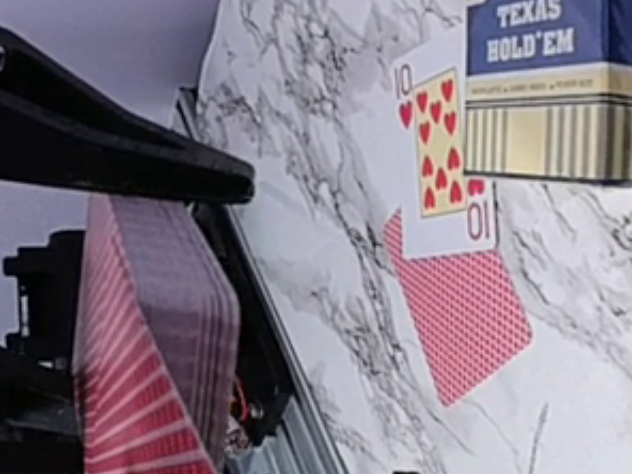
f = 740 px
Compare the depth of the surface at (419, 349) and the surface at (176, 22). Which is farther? The surface at (176, 22)
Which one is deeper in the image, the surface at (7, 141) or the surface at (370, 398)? The surface at (370, 398)
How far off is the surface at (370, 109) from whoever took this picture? 34.1 centimetres
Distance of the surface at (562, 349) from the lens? 23.1 centimetres
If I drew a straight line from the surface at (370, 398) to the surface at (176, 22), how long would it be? 37.9 centimetres
